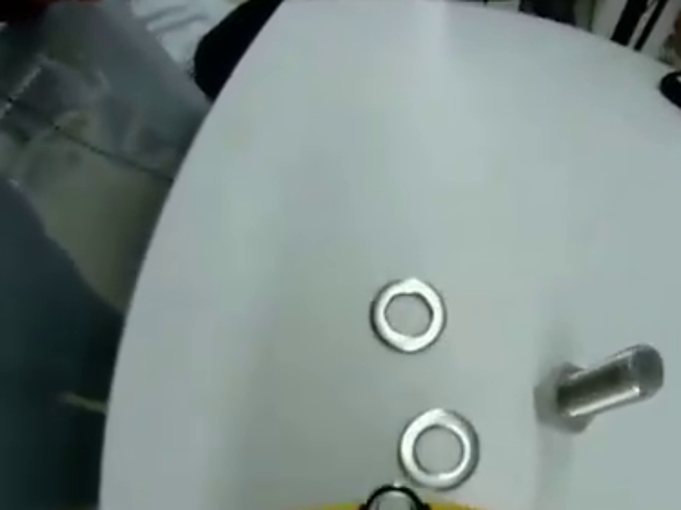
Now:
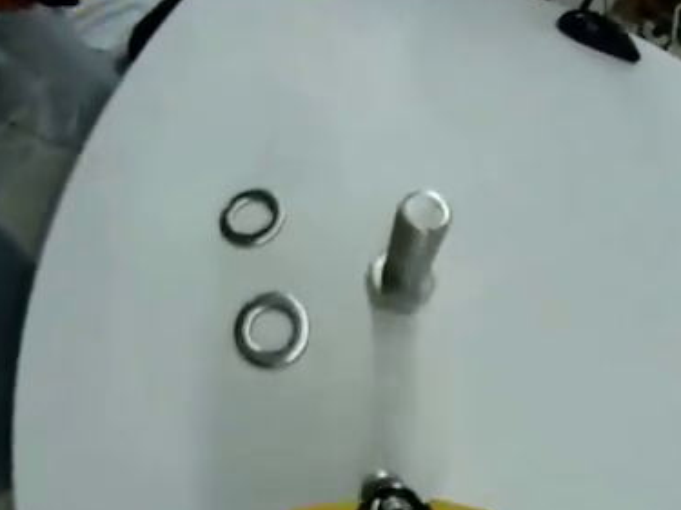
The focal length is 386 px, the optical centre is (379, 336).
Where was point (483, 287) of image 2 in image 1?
[626, 392]
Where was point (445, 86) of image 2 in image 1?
[577, 158]
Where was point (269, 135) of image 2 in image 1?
[409, 200]
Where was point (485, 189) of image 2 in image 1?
[625, 285]
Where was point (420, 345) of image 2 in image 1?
[573, 454]
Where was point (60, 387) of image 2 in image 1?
[160, 477]
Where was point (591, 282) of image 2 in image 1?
out of view
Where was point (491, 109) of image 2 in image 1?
[621, 189]
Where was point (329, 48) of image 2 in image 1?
[454, 96]
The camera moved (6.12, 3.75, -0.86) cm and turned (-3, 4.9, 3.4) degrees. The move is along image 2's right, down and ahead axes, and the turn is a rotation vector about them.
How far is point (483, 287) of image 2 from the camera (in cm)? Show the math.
Same point in image 1: (626, 392)
Lens distortion: too large to triangulate
Depth by eye ≈ 18.9 cm
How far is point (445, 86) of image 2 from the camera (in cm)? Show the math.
Same point in image 1: (577, 158)
Lens distortion: too large to triangulate
Depth by eye ≈ 22.9 cm
